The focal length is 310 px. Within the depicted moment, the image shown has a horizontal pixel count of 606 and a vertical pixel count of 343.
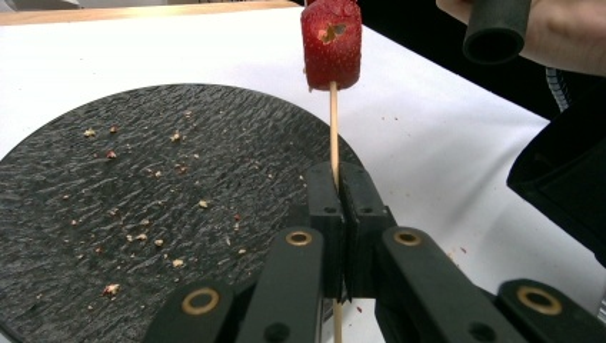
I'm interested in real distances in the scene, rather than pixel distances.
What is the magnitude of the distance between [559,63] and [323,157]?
0.138 metres

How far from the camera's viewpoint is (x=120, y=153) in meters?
0.197

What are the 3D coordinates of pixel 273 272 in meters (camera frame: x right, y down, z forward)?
(-0.006, 0.020, 0.061)

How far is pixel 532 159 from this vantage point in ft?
0.487

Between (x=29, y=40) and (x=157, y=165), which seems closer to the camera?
(x=157, y=165)

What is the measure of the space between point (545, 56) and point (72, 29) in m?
0.415

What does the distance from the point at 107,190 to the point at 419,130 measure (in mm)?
268

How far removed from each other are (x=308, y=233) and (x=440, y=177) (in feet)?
0.719

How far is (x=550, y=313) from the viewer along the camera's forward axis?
5.3cm

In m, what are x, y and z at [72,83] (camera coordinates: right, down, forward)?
(-0.194, -0.074, 0.259)

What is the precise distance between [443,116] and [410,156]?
0.100m

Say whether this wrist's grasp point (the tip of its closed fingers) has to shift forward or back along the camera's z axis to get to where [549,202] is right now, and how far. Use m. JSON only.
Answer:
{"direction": "forward", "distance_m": 0.025}

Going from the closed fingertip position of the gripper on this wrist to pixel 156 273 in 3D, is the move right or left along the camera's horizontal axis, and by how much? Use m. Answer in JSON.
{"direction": "left", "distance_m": 0.080}

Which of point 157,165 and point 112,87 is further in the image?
point 112,87

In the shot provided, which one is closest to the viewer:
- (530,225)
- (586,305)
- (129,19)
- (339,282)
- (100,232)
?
(339,282)

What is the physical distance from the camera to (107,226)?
6.32 inches

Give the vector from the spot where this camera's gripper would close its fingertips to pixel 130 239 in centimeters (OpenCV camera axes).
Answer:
(-9.8, 2.7, 4.5)

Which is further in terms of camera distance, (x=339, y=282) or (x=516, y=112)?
(x=516, y=112)

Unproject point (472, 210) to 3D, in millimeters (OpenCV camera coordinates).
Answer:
(130, 30, 238)

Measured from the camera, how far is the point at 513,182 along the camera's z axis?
0.499 ft

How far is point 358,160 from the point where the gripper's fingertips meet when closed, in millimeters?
111

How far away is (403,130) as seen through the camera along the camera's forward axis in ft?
0.995

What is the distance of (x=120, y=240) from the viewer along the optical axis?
0.514 feet

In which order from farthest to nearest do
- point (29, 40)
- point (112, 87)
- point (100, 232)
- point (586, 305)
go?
point (29, 40), point (112, 87), point (586, 305), point (100, 232)

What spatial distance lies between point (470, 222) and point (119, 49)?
0.362 m

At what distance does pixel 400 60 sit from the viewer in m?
0.434

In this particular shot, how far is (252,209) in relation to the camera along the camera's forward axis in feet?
0.620
